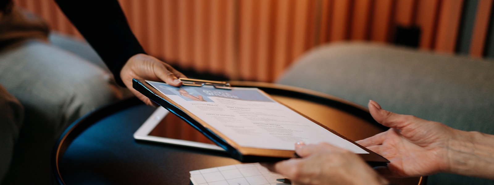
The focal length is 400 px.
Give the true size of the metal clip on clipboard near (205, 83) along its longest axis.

3.9 inches

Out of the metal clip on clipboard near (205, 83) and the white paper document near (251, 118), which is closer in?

the white paper document

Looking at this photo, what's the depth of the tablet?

31.3 inches

